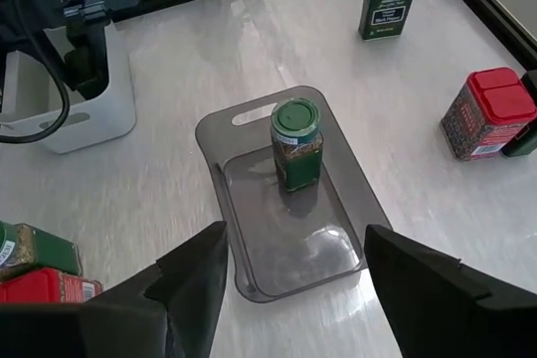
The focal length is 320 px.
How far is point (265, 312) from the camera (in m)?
0.325
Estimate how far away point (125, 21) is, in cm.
56.5
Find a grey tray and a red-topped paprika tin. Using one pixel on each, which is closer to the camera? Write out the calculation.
Grey tray: pixel (294, 232), depth ≈ 35.8 cm
Red-topped paprika tin: pixel (493, 109), depth ≈ 31.0 cm
Depths: 31.0 < 35.8
Closer to the camera: red-topped paprika tin
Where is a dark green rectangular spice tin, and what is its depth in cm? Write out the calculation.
Location: (380, 20)
Edge pixels: (361, 19), (405, 19)
Size in pixels = 405 - 361 = 44 px
True size ≈ 6.3 cm
Depth = focal length × true size / size in pixels = 320 × 6.3 / 44 = 45.8 cm
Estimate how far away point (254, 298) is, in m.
0.331
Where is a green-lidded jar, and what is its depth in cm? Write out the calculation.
Location: (2, 250)
Edge pixels: (15, 275), (24, 223)
Size in pixels = √((24 - 15)² + (275 - 223)²) = 53 px
True size ≈ 4.7 cm
Depth = focal length × true size / size in pixels = 320 × 4.7 / 53 = 28.4 cm
